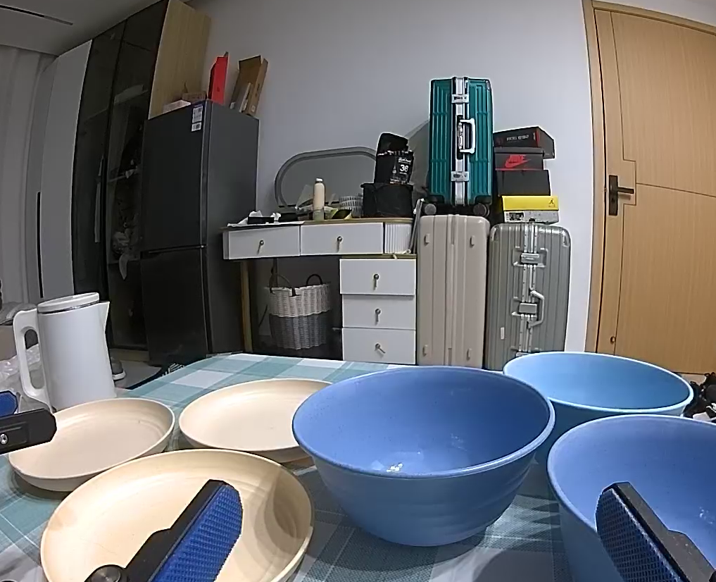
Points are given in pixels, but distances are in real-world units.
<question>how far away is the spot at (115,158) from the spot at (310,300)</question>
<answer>~2.04 m</answer>
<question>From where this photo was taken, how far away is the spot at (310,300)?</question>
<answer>~2.38 m</answer>
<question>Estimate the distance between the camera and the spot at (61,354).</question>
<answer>~0.68 m</answer>
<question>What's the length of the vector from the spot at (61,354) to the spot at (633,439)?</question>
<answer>~0.88 m</answer>
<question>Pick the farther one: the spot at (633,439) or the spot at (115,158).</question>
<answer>The spot at (115,158)</answer>
